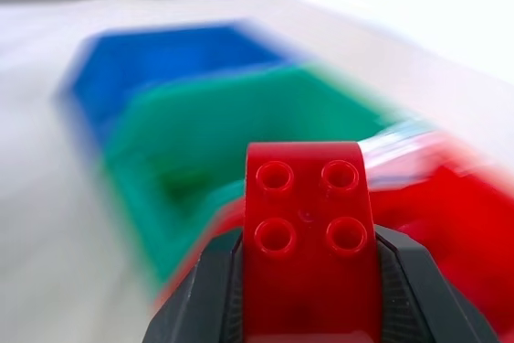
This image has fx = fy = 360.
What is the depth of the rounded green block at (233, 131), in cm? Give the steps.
Actual span ≈ 16.7 cm
Endpoints: (125, 207), (320, 72)
Apparent span = √((320 - 125)² + (207 - 72)²) = 237 px
Distance from the camera = focal length × actual span / apparent span = 360 × 16.7 / 237 = 25.4 cm
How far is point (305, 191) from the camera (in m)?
0.087
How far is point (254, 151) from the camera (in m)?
0.093
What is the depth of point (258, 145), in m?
0.095
